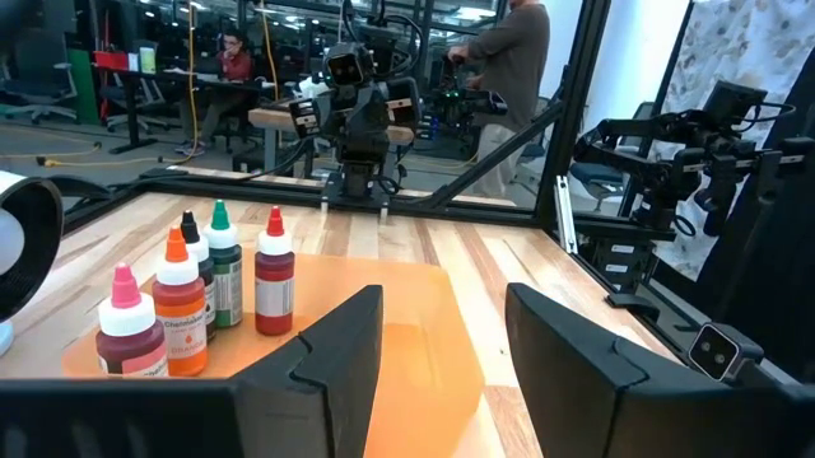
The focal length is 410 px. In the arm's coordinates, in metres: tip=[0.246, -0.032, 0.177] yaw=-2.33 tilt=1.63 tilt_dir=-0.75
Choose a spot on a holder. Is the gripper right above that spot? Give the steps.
Holder: at (408, 332)
Going straight down, the gripper lands: below the image
Gap right in the image ≈ 0.009 m
Gap up in the image ≈ 0.276 m
Image right, in the arm's axes = (cos(yaw), sin(yaw)) = (cos(-2.33), sin(-2.33)) = (-0.688, -0.725)
Image up, in the arm's axes = (-sin(yaw), cos(yaw)) = (0.725, -0.688)
Move = gap right · image right + gap up · image up = 0.009 · (-0.688, -0.725) + 0.276 · (0.725, -0.688) = (0.194, -0.196) m
Target = tip + move = (0.246, -0.032) + (0.194, -0.196) = (0.440, -0.228) m
Length of the move = √(0.194² + (-0.196)²) = 0.276 m
Lined up (within 0.02 m)? 0.276 ≥ 0.02, so no
